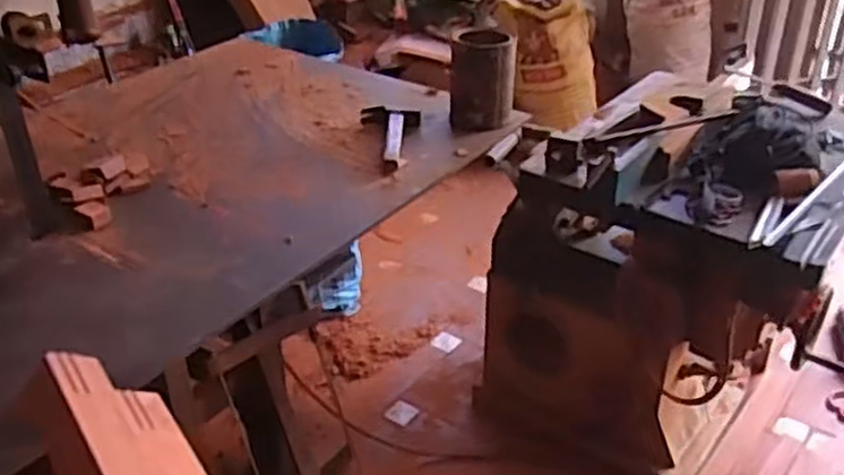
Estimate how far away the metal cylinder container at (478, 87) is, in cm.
162.7
